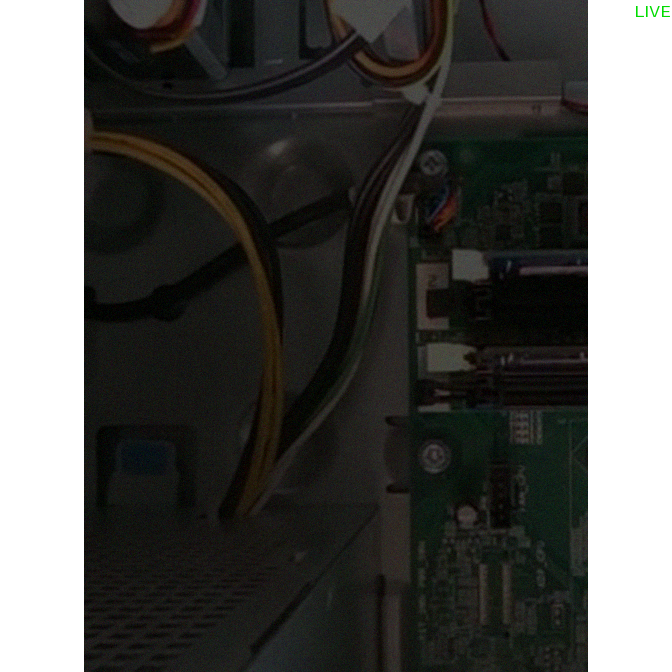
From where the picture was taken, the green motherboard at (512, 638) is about 0.192 meters away.
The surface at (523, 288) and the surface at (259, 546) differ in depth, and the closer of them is the surface at (259, 546).
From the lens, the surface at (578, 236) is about 0.191 meters away.
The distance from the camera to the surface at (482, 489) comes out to 0.196 meters.
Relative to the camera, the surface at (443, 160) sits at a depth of 0.202 meters.
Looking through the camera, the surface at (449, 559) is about 0.196 meters away.
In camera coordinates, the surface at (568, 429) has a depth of 0.193 meters.
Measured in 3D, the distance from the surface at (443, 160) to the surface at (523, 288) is 0.040 meters.
